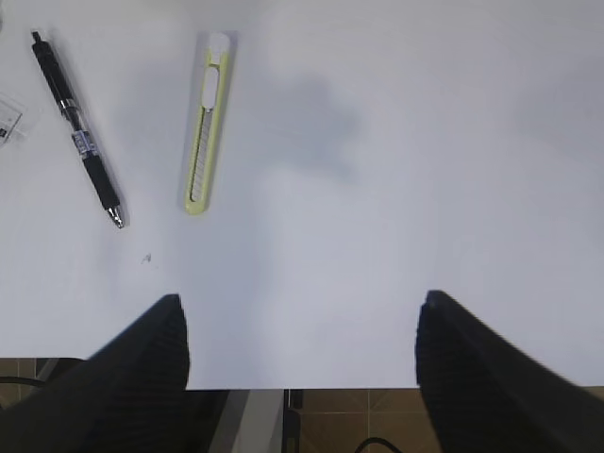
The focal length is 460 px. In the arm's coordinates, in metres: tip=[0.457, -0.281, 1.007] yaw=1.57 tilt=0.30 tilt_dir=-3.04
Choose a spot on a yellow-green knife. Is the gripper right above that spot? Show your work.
Yellow-green knife: pixel (206, 121)
Where the gripper would land: (303, 205)
Offset right in the image ≈ -0.068 m
Offset up in the image ≈ 0.059 m
Image right, in the arm's axes = (cos(yaw), sin(yaw)) = (cos(1.57), sin(1.57)) = (0.001, 1.000)
Image up, in the arm's axes = (-sin(yaw), cos(yaw)) = (-1.000, 0.001)
Move = offset right · image right + offset up · image up = -0.068 · (0.001, 1.000) + 0.059 · (-1.000, 0.001) = (-0.059, -0.068) m
Goal = tip + move = (0.457, -0.281) + (-0.059, -0.068) = (0.398, -0.349) m
Length of the move = √((-0.059)² + (-0.068)²) = 0.090 m
Lined up (within 0.02 m)? 0.090 ≥ 0.02, so no
